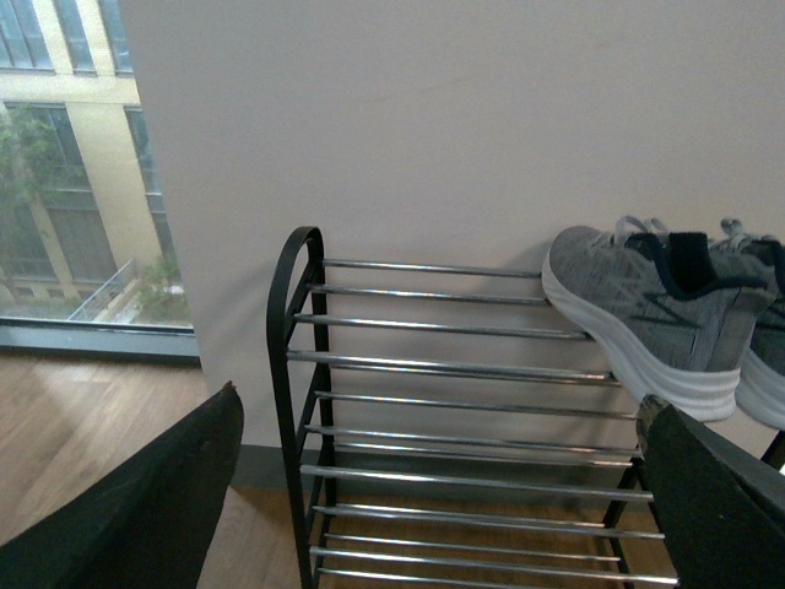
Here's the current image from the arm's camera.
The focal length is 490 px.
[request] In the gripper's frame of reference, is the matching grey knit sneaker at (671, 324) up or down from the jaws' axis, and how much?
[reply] Shift 116 millimetres down.
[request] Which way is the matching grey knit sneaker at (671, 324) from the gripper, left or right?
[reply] Going by the photo, right.
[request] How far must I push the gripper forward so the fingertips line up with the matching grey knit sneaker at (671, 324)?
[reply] Approx. 211 millimetres.
